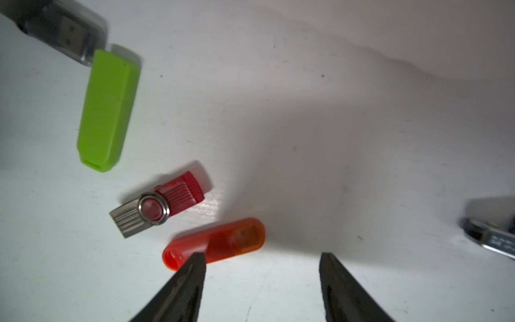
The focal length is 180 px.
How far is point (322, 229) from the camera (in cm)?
10.6
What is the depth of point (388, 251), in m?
0.11
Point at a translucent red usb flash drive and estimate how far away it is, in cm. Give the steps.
Location: (231, 239)
Opposite edges: (162, 258), (264, 230)
Size in pixels = √((264 - 162)² + (258 - 230)²) = 106 px
Actual size ≈ 6.5 cm
Depth = focal length × actual size / size in pixels = 180 × 6.5 / 106 = 11.0 cm
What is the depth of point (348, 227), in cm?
10.4
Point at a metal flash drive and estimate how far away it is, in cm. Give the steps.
Location: (147, 211)
Opposite edges: (150, 191), (165, 220)
Size in pixels = √((165 - 150)² + (220 - 191)²) = 33 px
Actual size ≈ 1.7 cm
Depth = focal length × actual size / size in pixels = 180 × 1.7 / 33 = 9.3 cm
